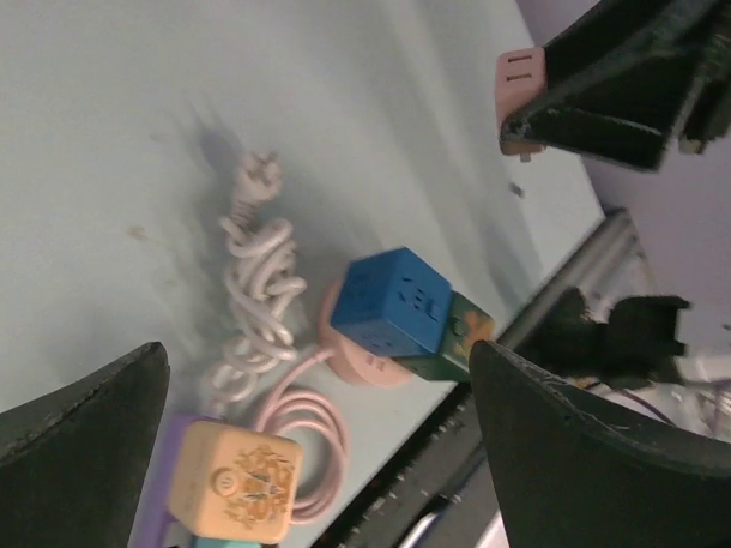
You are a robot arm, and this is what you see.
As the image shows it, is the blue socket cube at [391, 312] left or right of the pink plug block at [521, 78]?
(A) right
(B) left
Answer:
B
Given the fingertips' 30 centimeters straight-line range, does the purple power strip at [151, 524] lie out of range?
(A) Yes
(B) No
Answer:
B
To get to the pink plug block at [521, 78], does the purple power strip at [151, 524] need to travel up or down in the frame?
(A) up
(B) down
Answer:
A
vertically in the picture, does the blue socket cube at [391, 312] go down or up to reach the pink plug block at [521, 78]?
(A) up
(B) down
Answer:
A
